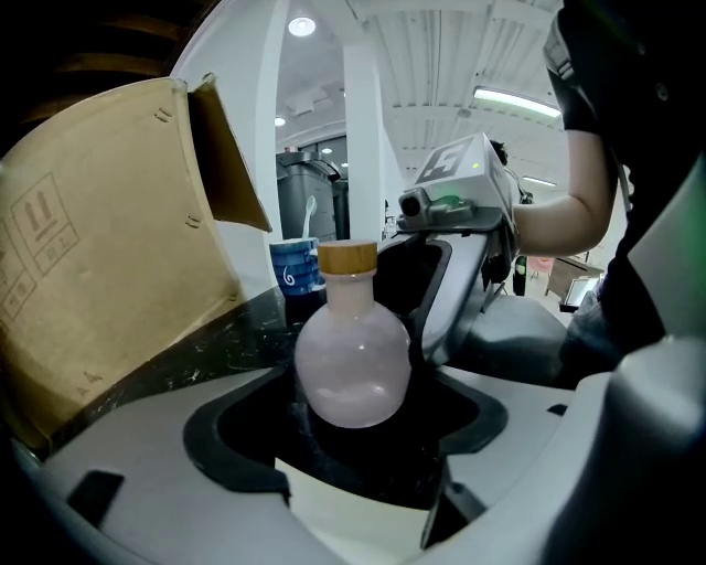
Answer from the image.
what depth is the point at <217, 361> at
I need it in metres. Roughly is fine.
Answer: Roughly 0.13m.
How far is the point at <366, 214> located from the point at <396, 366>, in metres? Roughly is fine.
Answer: It comes to 1.25m.
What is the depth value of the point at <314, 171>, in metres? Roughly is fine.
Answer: Around 0.78m.
